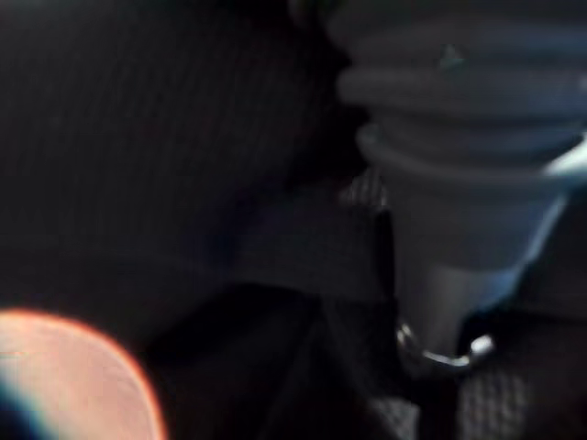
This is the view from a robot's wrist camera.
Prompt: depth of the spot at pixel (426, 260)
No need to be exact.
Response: That's 7 cm.

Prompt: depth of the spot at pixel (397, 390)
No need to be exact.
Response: That's 9 cm.

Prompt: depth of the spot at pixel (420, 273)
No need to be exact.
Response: That's 7 cm.

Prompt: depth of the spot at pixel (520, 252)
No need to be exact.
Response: That's 7 cm.

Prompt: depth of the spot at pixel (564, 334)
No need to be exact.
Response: That's 8 cm.

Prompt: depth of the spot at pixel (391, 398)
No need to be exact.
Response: That's 9 cm.

